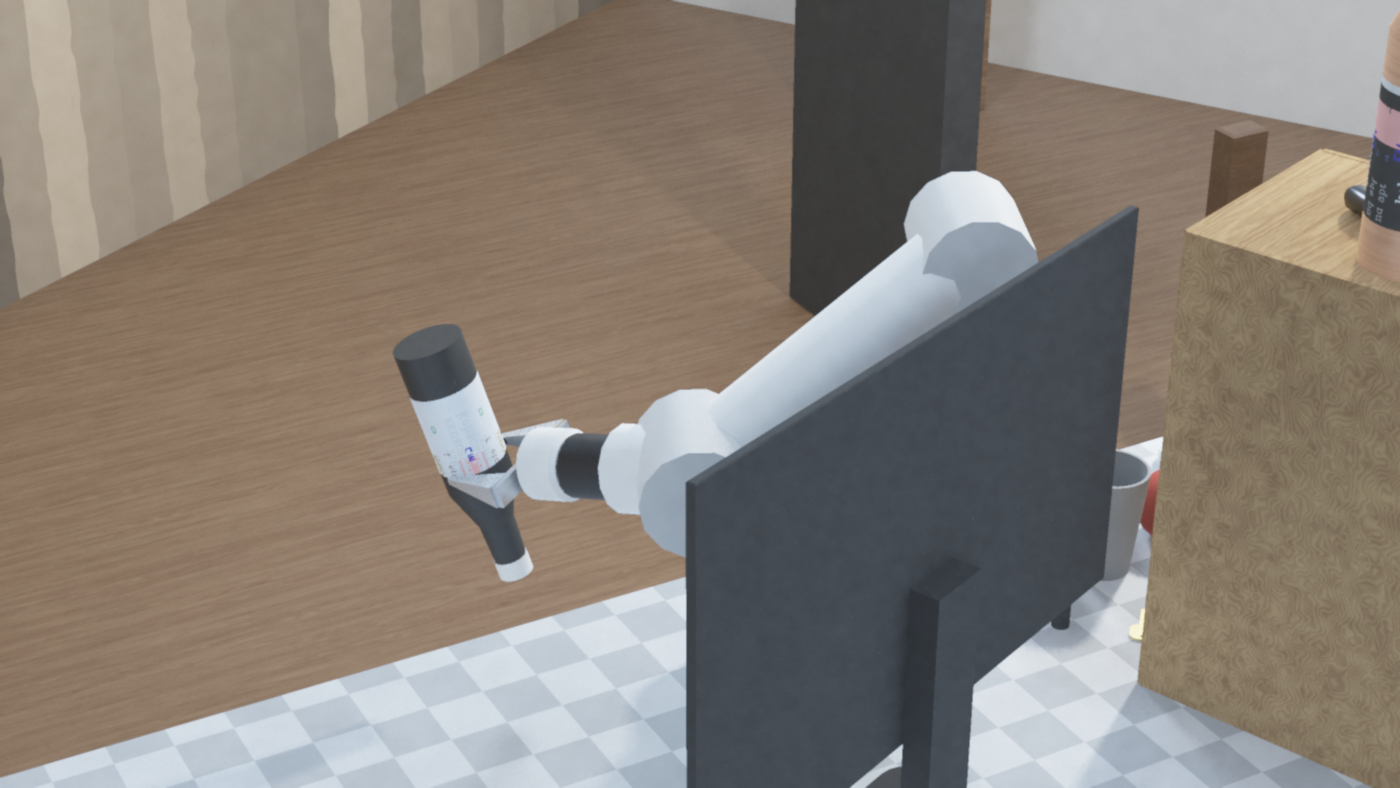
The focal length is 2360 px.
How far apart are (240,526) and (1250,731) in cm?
212.1

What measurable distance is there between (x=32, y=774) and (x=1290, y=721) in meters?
1.046

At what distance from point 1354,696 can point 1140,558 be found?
36.3 centimetres

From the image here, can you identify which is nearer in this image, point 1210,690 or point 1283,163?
point 1210,690

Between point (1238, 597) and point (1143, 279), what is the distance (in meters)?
2.667

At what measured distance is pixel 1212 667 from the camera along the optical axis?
6.573ft

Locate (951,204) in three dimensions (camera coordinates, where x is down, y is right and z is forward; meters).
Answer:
(-0.154, 0.204, 1.911)

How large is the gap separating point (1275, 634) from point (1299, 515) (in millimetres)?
117

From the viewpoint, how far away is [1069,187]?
4966 millimetres

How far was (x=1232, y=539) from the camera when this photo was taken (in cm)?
194.1

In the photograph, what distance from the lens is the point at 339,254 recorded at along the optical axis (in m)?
4.666

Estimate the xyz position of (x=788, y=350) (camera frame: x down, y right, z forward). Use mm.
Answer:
(-34, 70, 1871)

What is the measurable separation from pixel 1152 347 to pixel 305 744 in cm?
262.0

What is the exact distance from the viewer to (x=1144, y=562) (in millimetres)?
2243

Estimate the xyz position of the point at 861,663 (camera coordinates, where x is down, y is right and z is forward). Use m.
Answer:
(0.190, 0.114, 1.664)

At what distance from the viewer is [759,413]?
184.3 cm

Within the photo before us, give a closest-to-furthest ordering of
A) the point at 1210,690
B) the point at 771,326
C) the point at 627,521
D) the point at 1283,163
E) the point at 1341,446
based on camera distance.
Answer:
the point at 1341,446, the point at 1210,690, the point at 627,521, the point at 771,326, the point at 1283,163

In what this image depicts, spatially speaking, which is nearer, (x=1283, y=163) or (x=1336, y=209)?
(x=1336, y=209)

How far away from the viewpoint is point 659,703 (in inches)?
80.35

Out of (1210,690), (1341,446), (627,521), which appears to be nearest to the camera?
(1341,446)

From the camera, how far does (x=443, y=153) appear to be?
5132mm

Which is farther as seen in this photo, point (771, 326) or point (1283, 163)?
point (1283, 163)

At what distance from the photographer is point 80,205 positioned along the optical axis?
456.5cm
